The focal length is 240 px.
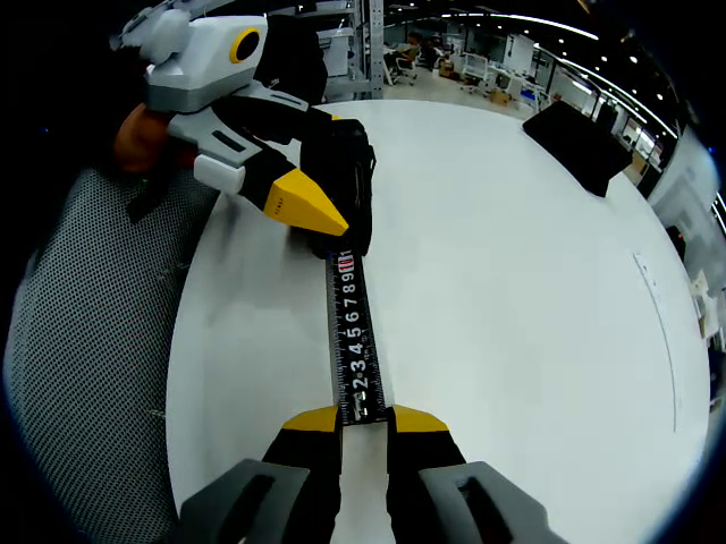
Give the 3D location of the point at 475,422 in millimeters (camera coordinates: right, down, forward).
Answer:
(66, 82, 118)

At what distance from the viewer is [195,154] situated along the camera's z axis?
0.10 meters

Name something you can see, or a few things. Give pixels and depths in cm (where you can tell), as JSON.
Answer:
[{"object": "grey mesh chair", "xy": [79, 329]}, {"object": "black tape measure case", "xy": [343, 170], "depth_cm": 14.6}]

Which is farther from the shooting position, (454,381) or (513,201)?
(513,201)

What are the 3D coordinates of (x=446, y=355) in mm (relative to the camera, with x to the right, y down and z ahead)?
(50, 43, 140)

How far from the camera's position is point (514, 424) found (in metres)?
0.11

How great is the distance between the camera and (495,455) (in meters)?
0.11

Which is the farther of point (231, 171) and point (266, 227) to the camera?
point (266, 227)

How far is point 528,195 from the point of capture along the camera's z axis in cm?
21.3

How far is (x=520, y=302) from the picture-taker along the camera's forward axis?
0.506 ft

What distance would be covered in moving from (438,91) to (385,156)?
11.858 feet

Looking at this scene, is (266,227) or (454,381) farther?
(266,227)

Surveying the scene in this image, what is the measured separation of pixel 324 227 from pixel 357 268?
36 millimetres

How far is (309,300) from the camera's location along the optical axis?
0.16 meters

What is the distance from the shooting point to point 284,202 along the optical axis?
0.418 feet

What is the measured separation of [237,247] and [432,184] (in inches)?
7.67

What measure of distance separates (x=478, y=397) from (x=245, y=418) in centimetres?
14.6

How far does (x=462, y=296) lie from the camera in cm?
15.9
